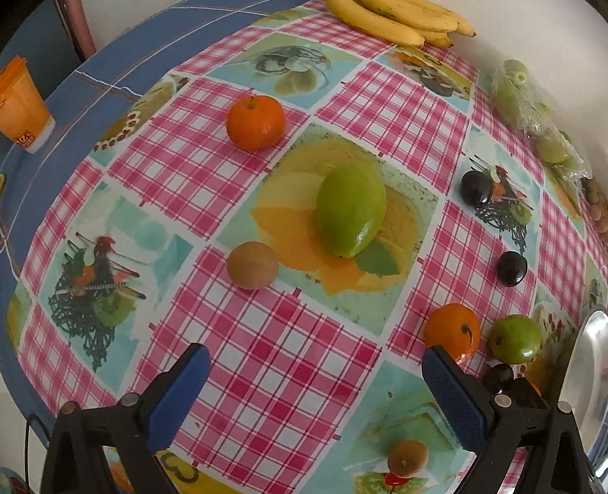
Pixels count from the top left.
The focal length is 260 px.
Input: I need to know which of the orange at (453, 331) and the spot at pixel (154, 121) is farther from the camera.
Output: The spot at pixel (154, 121).
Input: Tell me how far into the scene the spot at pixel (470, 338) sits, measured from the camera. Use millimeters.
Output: 115 mm.
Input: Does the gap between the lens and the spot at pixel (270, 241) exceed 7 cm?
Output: Yes.
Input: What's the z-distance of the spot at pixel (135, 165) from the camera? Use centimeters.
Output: 16.2 cm.
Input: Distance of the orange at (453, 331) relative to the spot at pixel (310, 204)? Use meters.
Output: 0.116 m.
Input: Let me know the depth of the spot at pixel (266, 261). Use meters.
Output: 0.129 m.
